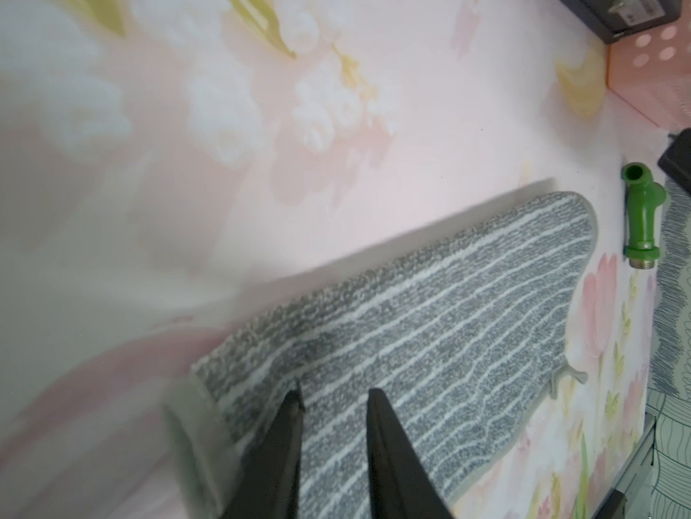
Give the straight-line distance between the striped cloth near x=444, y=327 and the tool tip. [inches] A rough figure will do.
3 inches

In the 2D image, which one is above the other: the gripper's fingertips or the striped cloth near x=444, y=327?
the striped cloth near x=444, y=327

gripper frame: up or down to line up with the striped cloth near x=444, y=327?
down

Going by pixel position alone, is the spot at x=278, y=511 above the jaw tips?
no

